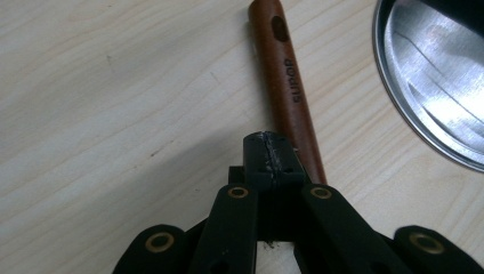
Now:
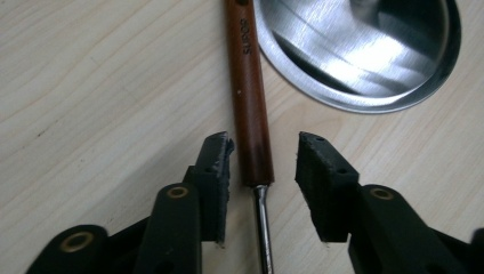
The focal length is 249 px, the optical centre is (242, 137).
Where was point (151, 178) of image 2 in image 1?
hidden
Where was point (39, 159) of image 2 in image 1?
[151, 182]
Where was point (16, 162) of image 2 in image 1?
[127, 183]
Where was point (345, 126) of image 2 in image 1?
[467, 184]
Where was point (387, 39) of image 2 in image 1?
out of view
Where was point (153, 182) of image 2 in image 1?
hidden
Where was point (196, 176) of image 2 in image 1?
on the gripper
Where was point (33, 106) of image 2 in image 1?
[148, 121]
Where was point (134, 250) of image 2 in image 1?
on the gripper
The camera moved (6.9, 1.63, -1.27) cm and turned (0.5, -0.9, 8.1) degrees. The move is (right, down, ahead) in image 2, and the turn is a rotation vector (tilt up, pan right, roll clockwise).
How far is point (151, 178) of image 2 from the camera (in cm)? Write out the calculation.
Match in image 1: hidden, so can't triangulate
Depth: about 13.2 cm
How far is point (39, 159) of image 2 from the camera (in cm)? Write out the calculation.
Match in image 1: (151, 182)
Lens distortion: small
Corrected for the turn = (151, 182) rotated by (-0.5, 0.9, -8.1) degrees = (163, 196)
Shift in x = 163 - 39 = 124 px
Pixels from centre = 163 - 242 = -79 px
Depth = (focal length * move right - pixels from centre * move ahead) / shift = (249 * 6.9 - (-79) * (-1.27)) / 124 = (1718.1 - 100.33) / 124 = 1617.77 / 124 = 13.0 cm
